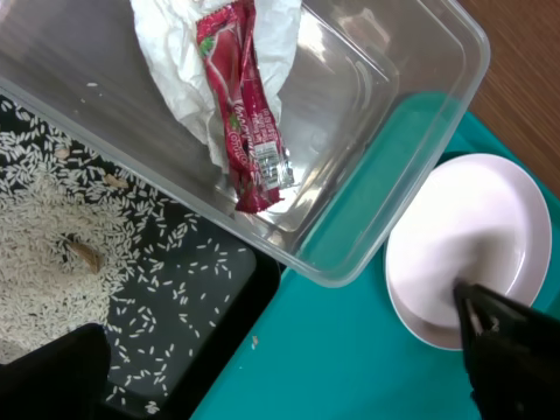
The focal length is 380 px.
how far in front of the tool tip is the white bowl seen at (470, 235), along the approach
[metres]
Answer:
Something like 0.251 metres.
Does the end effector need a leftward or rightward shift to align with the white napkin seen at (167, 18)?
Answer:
Left!
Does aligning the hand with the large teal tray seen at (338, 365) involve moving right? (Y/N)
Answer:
Y
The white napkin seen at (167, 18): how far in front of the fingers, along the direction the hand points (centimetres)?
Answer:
I'd say 19.6 centimetres.
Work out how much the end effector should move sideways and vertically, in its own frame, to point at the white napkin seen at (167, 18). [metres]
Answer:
To line the gripper up with the white napkin seen at (167, 18) in its own frame, it should move 0.079 metres to the left and 0.077 metres up.
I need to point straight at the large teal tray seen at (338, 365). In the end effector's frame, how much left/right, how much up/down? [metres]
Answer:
Move 0.043 metres to the right and 0.209 metres down.
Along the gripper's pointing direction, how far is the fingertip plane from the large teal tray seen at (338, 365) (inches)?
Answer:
I'd say 7.1 inches.
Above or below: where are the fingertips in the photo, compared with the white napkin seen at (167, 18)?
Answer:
In the photo, the fingertips are below the white napkin seen at (167, 18).
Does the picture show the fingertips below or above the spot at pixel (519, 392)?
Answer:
In the picture, the fingertips are above the spot at pixel (519, 392).
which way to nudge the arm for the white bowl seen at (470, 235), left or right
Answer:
For the white bowl seen at (470, 235), it's right.
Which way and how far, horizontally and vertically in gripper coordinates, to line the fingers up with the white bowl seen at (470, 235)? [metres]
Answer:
The sideways and vertical offset from the gripper's axis to the white bowl seen at (470, 235) is 0.174 metres to the right and 0.111 metres down.
